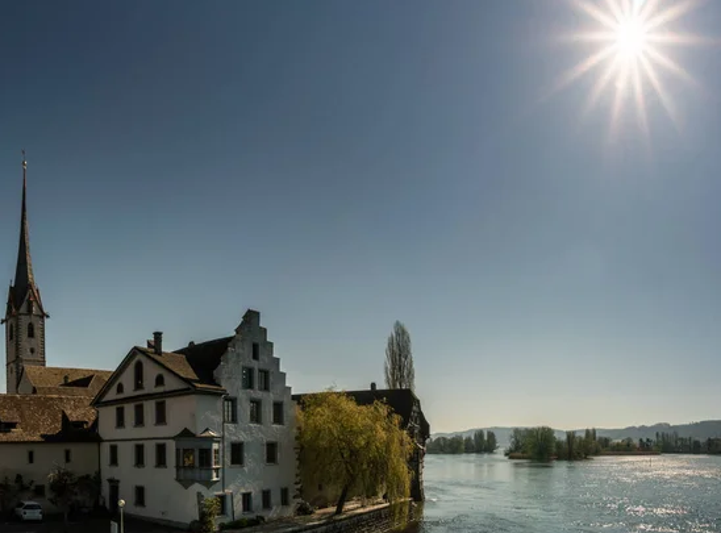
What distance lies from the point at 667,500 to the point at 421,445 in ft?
87.7

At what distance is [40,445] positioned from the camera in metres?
44.9

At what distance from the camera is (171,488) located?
1508 inches

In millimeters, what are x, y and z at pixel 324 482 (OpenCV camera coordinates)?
(-2451, 14590, 43269)

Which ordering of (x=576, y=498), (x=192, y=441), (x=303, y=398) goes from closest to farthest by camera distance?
(x=192, y=441) < (x=303, y=398) < (x=576, y=498)

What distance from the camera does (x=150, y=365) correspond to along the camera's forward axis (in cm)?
4150

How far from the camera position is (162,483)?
3917 cm

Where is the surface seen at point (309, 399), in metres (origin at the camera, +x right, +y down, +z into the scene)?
(-3.71, 9.72, 46.81)

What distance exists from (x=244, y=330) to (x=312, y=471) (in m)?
10.7

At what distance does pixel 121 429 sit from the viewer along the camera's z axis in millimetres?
44248

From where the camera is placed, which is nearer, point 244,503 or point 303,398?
point 244,503

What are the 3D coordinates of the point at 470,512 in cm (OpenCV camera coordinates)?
(972, 2183, 5704)

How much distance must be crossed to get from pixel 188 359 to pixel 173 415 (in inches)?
193

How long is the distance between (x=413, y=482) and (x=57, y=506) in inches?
1266

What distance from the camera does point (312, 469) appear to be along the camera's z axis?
1708 inches

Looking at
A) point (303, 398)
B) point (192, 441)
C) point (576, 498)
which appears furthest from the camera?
point (576, 498)

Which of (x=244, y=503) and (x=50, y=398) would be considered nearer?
(x=244, y=503)

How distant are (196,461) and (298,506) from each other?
9.93 meters

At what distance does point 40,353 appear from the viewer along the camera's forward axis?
75.1 m

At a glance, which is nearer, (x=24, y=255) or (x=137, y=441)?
(x=137, y=441)

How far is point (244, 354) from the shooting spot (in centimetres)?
4157

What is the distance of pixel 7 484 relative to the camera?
42270mm

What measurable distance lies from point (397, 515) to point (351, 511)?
3.23 m
